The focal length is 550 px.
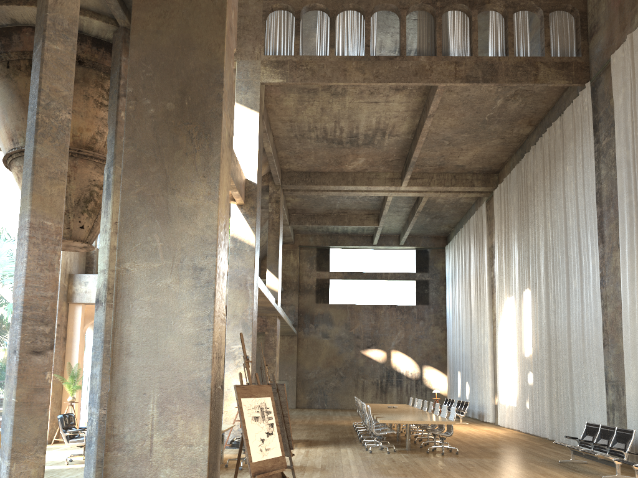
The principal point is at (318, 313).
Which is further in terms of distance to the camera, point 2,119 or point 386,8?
point 386,8

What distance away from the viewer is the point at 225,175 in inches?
247

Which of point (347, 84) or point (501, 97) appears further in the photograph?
point (501, 97)

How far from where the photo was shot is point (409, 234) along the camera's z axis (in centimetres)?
2932

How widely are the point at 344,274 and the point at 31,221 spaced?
24977mm

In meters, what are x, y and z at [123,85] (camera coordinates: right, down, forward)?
(-2.62, -3.05, 7.34)

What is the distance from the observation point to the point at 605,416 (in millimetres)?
11968

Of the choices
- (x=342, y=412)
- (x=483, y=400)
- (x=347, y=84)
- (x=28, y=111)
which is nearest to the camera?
(x=28, y=111)

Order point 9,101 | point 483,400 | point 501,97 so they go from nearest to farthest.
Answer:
1. point 9,101
2. point 501,97
3. point 483,400

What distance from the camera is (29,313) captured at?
5125 millimetres

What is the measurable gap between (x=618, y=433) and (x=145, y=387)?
333 inches

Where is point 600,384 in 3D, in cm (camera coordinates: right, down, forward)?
(626, 159, 1216)

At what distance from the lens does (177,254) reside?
5891mm

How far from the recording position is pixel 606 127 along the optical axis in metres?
12.4

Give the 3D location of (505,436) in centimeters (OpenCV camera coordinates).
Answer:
(553, 366, 1621)

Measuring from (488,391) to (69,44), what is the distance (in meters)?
18.6

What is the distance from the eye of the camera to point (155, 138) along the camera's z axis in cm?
605

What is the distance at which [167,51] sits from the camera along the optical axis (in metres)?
6.18

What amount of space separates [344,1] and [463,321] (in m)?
15.1

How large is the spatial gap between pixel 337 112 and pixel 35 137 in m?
12.0

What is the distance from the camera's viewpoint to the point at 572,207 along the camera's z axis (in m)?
13.7

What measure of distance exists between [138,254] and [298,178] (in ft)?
50.7

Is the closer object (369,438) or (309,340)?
(369,438)
